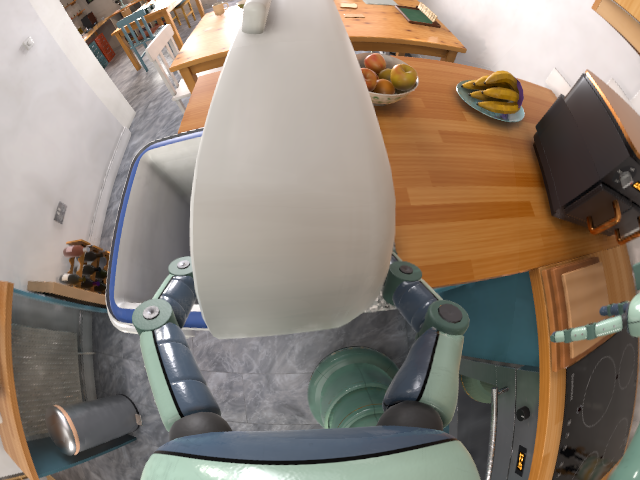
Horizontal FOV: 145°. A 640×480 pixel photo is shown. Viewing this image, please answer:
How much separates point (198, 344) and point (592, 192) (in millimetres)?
1758

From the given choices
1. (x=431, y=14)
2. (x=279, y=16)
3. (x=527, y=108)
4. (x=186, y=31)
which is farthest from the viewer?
(x=186, y=31)

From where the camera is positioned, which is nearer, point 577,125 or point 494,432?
point 577,125

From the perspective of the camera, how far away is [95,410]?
79.4cm

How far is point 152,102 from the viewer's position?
6.586 feet

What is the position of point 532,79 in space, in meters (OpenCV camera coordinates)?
(1.061, -0.801, 0.761)

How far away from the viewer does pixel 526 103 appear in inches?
24.07

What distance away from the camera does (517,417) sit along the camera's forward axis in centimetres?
41.3

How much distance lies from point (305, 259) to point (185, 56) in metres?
1.629

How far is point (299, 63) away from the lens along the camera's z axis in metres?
0.065

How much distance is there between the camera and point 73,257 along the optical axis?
45.45 inches

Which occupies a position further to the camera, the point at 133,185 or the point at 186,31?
the point at 186,31

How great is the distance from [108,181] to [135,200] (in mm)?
2103

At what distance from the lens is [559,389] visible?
1.084 feet

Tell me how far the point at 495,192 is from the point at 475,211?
92 millimetres

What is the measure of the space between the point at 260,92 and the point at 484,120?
30.59 inches

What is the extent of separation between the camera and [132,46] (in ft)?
6.071

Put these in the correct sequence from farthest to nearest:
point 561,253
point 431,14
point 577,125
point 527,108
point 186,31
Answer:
point 186,31 > point 431,14 > point 527,108 > point 561,253 > point 577,125

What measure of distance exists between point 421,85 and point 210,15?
5.932ft

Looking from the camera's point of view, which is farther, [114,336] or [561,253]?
[114,336]

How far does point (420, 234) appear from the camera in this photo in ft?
1.537

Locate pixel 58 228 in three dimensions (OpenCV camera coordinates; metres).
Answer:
(-1.806, -0.079, 1.079)

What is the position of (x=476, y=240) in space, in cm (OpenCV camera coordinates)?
(32.6, 0.1, 45.9)
